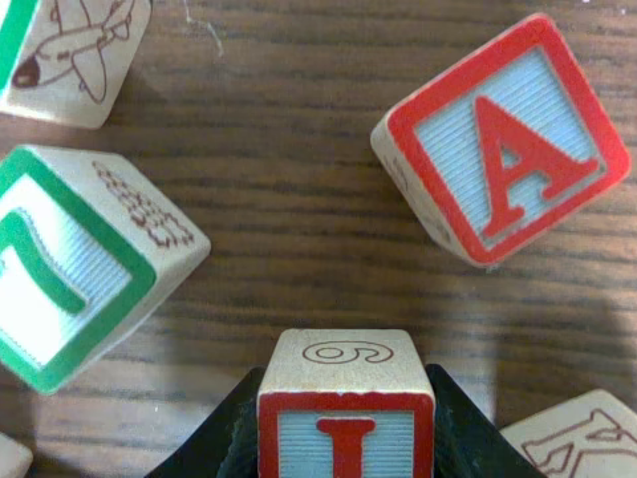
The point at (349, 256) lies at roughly 9.8 cm from the camera.
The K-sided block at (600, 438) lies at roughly 8.7 cm from the camera.
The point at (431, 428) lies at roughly 7.1 cm from the camera.
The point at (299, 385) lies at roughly 7.3 cm from the camera.
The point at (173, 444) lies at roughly 10.6 cm from the camera.
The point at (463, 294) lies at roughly 9.8 cm from the camera.
